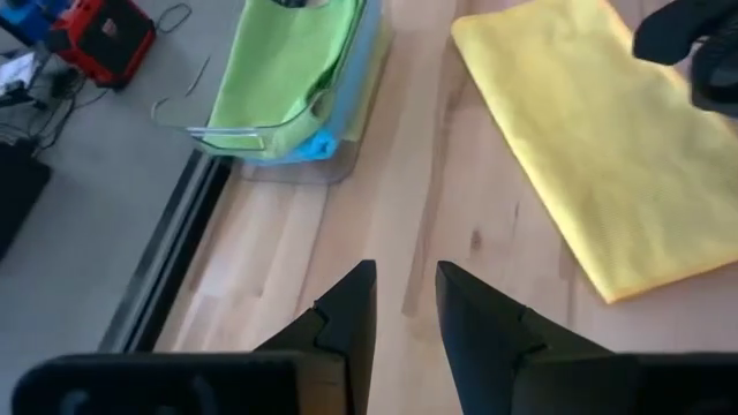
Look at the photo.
closer to camera: the blue cloth near (317, 145) or the spot at pixel (664, 307)? Answer in a sentence.
It looks like the spot at pixel (664, 307) is nearer.

Tell me the distance from the viewpoint to the spot at pixel (59, 348). Answer in a sentence.
It's about 1530mm away.

Let me know the depth of the spot at pixel (30, 300). Tell me briefly.
Approximately 1698mm.

Which of the two, the spot at pixel (615, 159) or the spot at pixel (505, 37), is further from the camera? Answer in a sentence.
The spot at pixel (505, 37) is further away.

I want to know how far the spot at pixel (129, 17) is from the camera. Answer in a sentence.
The camera is 2160mm from the spot at pixel (129, 17).

